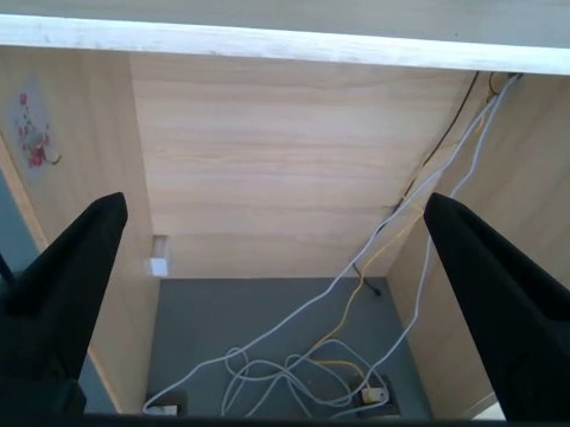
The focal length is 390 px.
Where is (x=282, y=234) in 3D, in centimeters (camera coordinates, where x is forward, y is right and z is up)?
(119.8, -0.9, -6.7)

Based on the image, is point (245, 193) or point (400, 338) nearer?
point (245, 193)

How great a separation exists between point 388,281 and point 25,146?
4.030ft

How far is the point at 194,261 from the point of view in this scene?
1.229 metres

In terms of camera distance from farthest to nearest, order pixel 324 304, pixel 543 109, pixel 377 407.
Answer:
pixel 324 304 → pixel 377 407 → pixel 543 109

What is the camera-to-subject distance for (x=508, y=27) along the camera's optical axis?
30.5cm

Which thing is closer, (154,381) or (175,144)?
(175,144)

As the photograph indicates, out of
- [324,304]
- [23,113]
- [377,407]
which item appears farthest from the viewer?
[324,304]

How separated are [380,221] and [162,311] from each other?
71.2 centimetres

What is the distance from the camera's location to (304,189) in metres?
1.082

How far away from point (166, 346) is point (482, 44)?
43.59 inches

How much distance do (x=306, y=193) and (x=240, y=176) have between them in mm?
194

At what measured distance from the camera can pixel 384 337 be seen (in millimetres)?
1263

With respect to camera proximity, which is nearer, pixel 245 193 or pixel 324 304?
pixel 245 193

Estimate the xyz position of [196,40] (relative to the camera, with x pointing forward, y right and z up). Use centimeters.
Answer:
(24.0, -5.3, 10.2)

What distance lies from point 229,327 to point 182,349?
15.2cm

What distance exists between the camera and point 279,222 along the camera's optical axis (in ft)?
3.810

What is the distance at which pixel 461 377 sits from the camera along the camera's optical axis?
1.041m

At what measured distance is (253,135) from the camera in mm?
940

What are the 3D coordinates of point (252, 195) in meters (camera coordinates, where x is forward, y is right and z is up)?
(1.071, -0.087, 0.044)

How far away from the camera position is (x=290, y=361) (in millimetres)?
1170

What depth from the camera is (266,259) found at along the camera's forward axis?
4.170 feet

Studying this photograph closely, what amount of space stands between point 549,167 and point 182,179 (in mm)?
772
